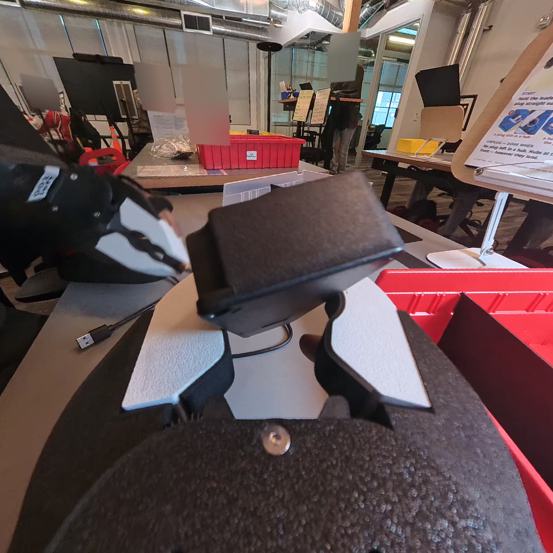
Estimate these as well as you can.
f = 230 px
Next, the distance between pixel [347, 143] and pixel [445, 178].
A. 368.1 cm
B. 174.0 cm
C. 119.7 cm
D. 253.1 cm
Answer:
D
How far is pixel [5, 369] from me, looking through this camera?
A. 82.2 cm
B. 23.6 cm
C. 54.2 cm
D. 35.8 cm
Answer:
B
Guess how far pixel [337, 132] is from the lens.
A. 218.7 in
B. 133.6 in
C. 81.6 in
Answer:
B
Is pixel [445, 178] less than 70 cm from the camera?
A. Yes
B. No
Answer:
B
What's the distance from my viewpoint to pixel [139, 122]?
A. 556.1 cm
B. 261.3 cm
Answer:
B
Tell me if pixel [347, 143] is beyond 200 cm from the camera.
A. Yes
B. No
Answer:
A
